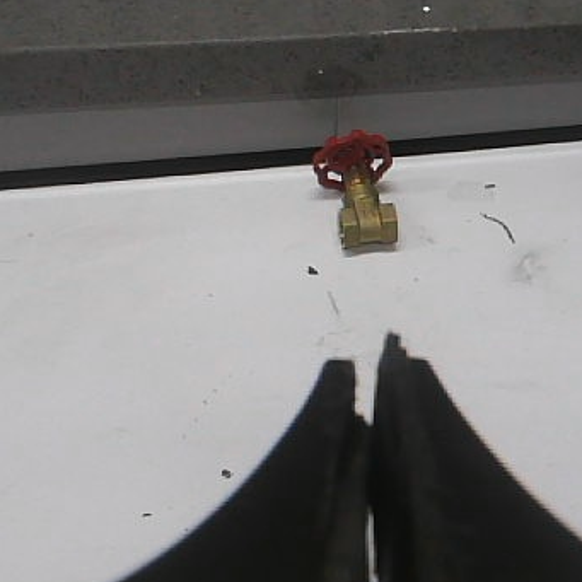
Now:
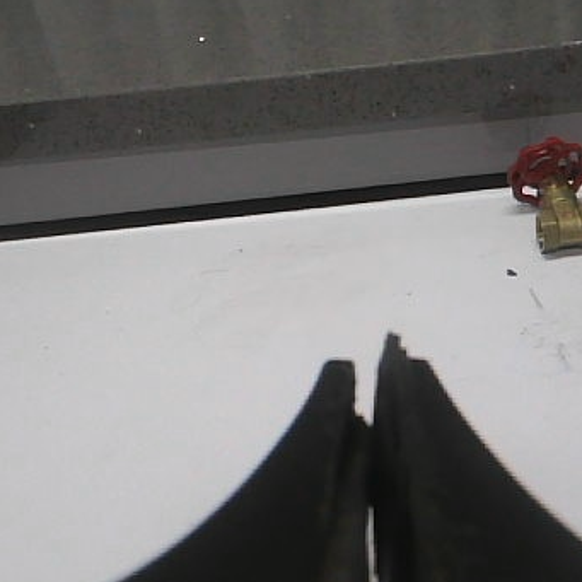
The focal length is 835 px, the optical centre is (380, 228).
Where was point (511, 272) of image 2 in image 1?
[311, 269]
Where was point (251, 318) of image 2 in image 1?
[41, 322]
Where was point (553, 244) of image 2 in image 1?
[354, 242]
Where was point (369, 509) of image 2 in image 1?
on the gripper
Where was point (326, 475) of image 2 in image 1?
on the gripper
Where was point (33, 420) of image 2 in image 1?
out of view
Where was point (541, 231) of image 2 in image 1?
[343, 228]
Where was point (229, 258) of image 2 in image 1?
[17, 244]
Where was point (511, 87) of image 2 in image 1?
[318, 71]
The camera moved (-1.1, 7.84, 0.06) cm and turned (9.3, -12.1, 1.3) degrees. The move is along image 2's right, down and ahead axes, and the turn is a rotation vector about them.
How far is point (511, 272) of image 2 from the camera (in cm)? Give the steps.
Match in image 1: (311, 269)
Lens distortion: small
Corrected for the turn = (311, 269) rotated by (-9.3, 12.1, -1.3) degrees = (491, 408)
Parallax in y = 408 - 272 = 136 px
Pixels from centre = 408 - 228 = 180 px
Depth = (focal length * move down - pixels from centre * move ahead) / parallax = (835 * 7.84 - 180 * 0.06) / 136 = (6546.4 - 10.8) / 136 = 6535.6 / 136 = 48.1 cm
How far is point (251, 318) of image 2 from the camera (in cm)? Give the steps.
Match in image 1: (41, 322)
Lens distortion: small
Corrected for the turn = (41, 322) rotated by (-9.3, 12.1, -1.3) degrees = (229, 459)
Parallax in y = 459 - 318 = 141 px
Pixels from centre = 459 - 228 = 231 px
Depth = (focal length * move down - pixels from centre * move ahead) / parallax = (835 * 7.84 - 231 * 0.06) / 141 = (6546.4 - 13.86) / 141 = 6532.54 / 141 = 46.3 cm
